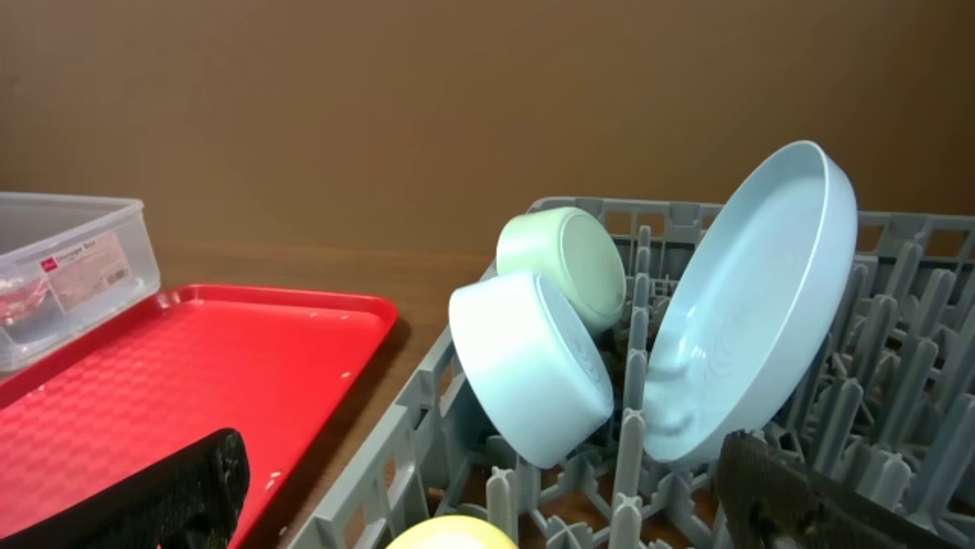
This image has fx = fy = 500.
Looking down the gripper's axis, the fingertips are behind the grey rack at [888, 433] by 17.9 cm.
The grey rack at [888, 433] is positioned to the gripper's right.
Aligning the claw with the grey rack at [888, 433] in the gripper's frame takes 26.5 cm to the right and 15.8 cm down.
